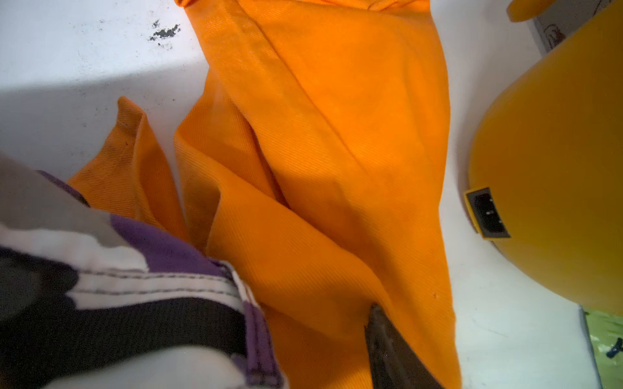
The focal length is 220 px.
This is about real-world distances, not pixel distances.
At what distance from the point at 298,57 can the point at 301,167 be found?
7.6 cm

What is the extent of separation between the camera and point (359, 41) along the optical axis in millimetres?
145

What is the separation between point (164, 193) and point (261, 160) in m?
0.077

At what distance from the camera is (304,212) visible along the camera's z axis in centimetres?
12.7

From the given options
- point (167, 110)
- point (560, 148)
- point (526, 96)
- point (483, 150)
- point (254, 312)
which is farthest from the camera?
point (167, 110)

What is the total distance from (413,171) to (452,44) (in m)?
0.155

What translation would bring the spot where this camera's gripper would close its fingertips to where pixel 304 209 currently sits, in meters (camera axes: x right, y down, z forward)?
(-0.004, -0.041, 0.032)

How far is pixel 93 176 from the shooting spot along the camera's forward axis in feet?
0.545

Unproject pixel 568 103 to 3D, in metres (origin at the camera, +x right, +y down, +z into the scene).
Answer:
(0.118, -0.037, 0.099)

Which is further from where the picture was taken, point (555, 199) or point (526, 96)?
point (526, 96)

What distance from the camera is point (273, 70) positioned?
0.472ft

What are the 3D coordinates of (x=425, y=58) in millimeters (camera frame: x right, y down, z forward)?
(79, -85, 150)

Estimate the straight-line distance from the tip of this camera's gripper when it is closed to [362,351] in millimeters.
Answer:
34

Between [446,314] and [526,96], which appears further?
[526,96]

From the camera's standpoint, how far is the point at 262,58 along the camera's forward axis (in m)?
0.149

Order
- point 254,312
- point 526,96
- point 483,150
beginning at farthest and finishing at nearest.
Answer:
point 483,150 > point 526,96 > point 254,312

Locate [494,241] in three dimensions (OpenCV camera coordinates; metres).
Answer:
(0.128, 0.032, 0.151)

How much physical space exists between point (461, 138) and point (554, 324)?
0.449 feet

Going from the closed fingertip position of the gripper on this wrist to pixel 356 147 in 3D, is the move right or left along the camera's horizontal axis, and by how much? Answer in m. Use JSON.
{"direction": "right", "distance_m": 0.025}

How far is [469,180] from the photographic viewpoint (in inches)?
6.56

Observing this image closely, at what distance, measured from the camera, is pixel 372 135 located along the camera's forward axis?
12.3 cm

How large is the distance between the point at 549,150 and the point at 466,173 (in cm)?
6.7

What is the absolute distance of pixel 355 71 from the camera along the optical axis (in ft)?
0.454

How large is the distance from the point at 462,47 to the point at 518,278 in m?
0.185

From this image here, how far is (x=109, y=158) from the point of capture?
0.562ft

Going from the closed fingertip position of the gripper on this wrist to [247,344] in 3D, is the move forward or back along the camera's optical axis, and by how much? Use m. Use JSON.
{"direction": "back", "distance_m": 0.032}

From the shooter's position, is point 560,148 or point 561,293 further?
point 561,293
